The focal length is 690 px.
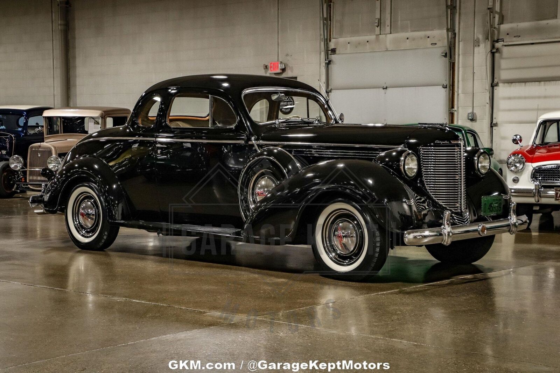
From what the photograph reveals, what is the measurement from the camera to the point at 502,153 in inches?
614

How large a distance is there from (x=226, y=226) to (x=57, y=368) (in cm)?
337

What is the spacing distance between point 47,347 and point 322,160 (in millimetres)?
3205

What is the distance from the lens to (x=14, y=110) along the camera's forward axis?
16438 millimetres

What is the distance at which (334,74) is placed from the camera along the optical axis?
57.8 ft

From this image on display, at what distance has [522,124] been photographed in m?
15.3

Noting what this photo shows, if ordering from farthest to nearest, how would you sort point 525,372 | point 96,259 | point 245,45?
1. point 245,45
2. point 96,259
3. point 525,372

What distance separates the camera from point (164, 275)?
20.6 ft

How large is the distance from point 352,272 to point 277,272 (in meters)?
0.85

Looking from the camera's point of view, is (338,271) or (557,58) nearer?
(338,271)

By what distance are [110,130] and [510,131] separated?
10425 mm

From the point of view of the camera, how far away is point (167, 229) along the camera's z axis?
23.3 feet

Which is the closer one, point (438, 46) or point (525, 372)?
point (525, 372)

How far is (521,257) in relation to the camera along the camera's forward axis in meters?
7.34

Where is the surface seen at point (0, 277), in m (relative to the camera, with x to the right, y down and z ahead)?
(-2.49, 0.81, 6.13)

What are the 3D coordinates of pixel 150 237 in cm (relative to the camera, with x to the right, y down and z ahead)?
(-169, 66, 898)

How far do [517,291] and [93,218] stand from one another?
4.56 metres

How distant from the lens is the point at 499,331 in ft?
14.3

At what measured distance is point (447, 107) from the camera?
52.5 ft

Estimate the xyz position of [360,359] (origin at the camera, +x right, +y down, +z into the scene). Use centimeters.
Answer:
(43, 93, 372)

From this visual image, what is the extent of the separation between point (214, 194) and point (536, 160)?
17.5 ft

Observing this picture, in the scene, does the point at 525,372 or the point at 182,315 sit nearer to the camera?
the point at 525,372

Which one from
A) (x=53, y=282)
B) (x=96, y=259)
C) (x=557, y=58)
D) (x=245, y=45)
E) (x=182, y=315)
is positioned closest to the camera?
(x=182, y=315)
